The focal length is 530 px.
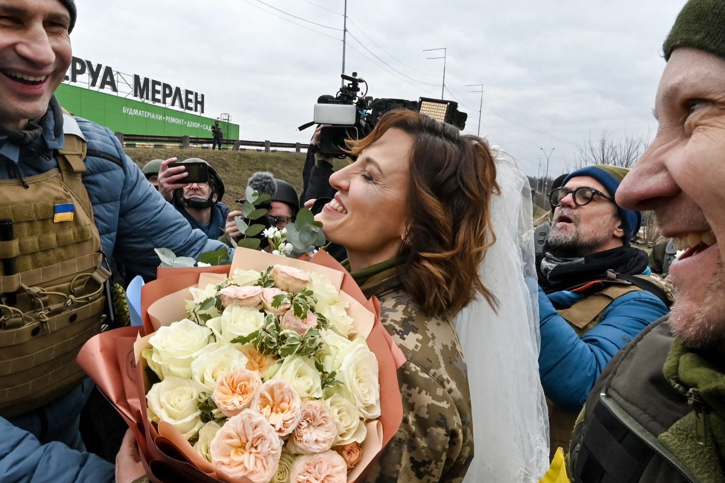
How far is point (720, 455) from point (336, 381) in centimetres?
85

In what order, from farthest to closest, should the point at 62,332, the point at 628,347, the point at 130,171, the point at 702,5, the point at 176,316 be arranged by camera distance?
the point at 130,171 → the point at 62,332 → the point at 176,316 → the point at 628,347 → the point at 702,5

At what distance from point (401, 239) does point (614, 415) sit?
3.76 feet

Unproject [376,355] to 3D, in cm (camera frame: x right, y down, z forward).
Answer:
(5, 32, 149)

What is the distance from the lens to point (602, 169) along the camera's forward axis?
3.43m

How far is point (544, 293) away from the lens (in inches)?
116

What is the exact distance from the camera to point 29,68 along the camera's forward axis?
195 cm

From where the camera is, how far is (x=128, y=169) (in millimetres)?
2569

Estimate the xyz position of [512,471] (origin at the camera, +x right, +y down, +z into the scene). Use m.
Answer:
(0.70, 1.06, 2.34)

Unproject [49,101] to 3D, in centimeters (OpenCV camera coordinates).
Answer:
(-117, -53, 214)

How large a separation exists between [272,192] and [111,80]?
89.4 ft

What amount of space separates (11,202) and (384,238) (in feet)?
4.28

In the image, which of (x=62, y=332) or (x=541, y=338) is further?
(x=541, y=338)

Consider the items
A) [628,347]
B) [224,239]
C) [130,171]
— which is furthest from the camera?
[224,239]

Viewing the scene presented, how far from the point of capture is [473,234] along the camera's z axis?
2079mm

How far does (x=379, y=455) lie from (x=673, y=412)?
0.78m

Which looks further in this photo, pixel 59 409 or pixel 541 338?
pixel 541 338

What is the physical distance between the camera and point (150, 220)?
103 inches

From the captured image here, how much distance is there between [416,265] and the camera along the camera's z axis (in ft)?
6.38

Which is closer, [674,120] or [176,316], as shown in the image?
[674,120]

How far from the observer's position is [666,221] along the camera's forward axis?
96 cm

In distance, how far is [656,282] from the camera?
3021 millimetres

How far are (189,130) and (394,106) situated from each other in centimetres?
3137
